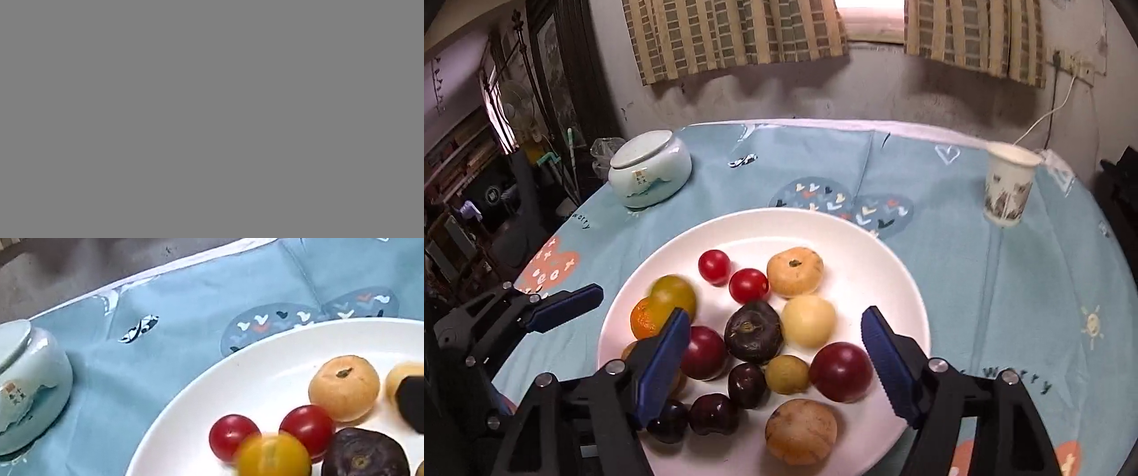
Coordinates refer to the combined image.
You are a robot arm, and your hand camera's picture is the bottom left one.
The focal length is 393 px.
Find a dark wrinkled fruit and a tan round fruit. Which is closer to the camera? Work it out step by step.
Dark wrinkled fruit: at (365, 466), depth ≈ 18.8 cm
Tan round fruit: at (345, 388), depth ≈ 22.7 cm
Comparison: 18.8 < 22.7
Closer to the camera: dark wrinkled fruit
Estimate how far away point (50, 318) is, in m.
0.506
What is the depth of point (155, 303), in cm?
43.4
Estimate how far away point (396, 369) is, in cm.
22.9
